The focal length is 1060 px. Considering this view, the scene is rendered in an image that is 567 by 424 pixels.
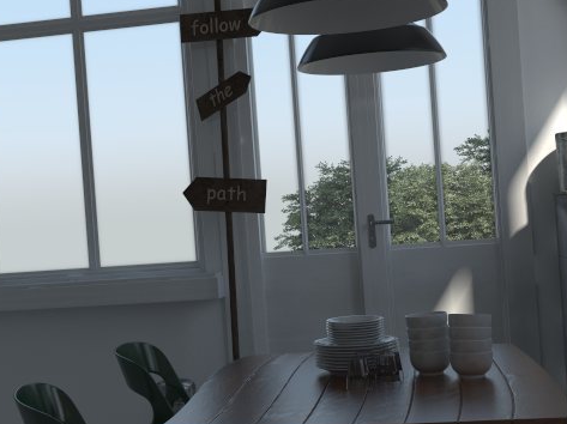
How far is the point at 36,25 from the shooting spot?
589 cm

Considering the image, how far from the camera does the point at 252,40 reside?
5721 mm

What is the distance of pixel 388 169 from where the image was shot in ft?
18.4

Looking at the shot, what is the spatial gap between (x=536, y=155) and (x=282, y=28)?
7.07 ft

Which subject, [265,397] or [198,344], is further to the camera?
[198,344]

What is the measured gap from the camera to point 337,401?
3230mm

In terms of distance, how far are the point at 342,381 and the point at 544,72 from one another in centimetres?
251

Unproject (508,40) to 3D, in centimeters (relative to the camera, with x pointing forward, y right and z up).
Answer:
(545, 113, 87)

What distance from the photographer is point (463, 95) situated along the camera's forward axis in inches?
219

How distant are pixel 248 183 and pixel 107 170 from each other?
0.88 m

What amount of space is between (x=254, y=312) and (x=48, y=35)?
6.30 ft

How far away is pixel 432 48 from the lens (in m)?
4.47

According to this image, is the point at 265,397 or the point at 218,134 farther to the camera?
the point at 218,134

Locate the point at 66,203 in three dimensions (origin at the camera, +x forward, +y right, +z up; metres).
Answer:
(5.88, -1.21, 0.05)

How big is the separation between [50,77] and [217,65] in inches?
39.8

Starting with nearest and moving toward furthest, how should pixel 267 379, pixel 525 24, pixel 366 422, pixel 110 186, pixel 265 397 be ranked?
pixel 366 422
pixel 265 397
pixel 267 379
pixel 525 24
pixel 110 186

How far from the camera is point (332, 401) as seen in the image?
3.22 meters

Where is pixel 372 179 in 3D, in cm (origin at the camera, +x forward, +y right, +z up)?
(555, 46, 17)

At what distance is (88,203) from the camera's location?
5.85 metres

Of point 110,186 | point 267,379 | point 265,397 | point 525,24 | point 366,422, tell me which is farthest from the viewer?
point 110,186

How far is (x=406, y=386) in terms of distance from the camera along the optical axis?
11.2ft

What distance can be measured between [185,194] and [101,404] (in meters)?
1.29

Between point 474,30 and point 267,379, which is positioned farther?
point 474,30
